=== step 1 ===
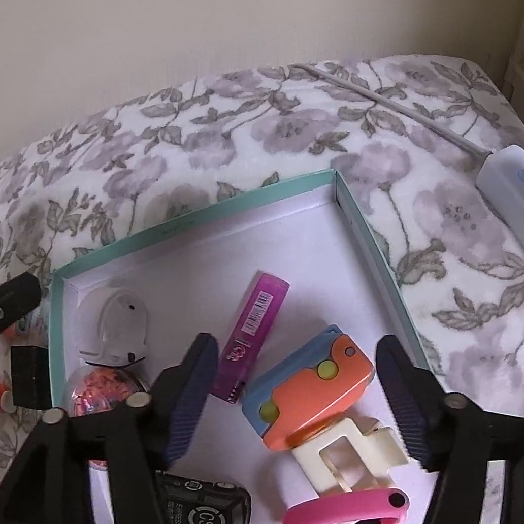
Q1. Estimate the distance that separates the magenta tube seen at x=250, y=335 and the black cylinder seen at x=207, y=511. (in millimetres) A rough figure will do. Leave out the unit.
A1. 105

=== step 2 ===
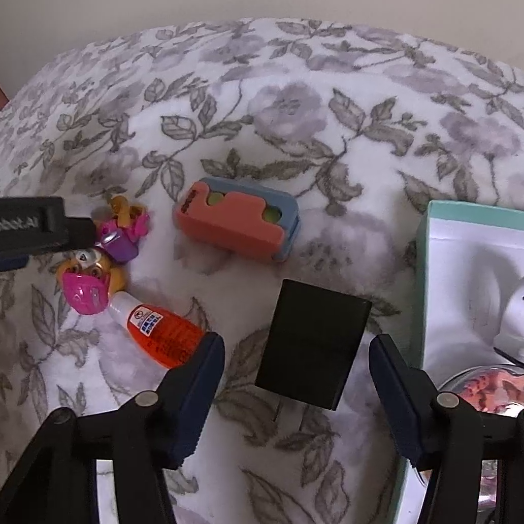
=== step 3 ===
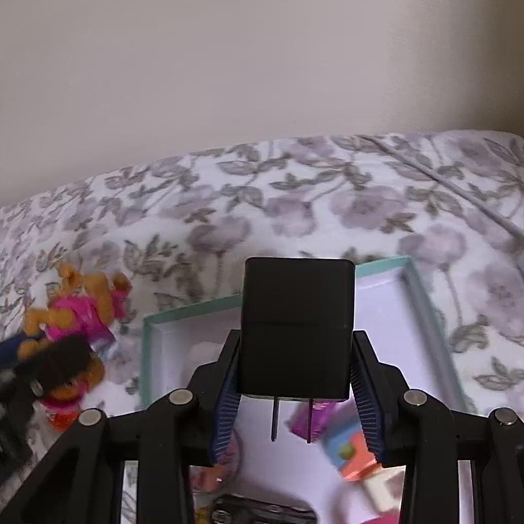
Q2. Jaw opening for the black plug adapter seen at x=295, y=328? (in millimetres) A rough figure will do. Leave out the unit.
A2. 38

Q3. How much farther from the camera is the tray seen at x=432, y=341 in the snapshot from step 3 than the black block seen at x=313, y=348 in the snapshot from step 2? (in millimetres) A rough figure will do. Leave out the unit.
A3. 87

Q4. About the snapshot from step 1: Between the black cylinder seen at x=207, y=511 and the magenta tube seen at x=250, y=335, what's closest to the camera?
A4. black cylinder

